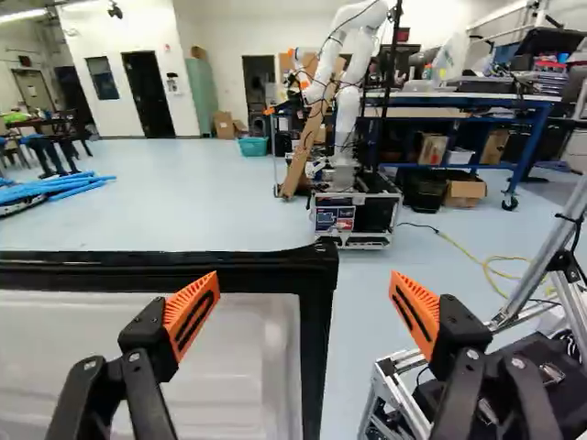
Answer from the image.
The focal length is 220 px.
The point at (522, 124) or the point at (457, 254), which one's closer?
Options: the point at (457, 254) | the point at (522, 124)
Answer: the point at (457, 254)
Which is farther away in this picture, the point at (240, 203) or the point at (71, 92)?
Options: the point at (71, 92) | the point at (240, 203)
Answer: the point at (71, 92)
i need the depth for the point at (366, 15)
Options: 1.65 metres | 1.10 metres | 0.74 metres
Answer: 1.10 metres
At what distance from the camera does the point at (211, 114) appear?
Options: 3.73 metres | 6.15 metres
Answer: 6.15 metres
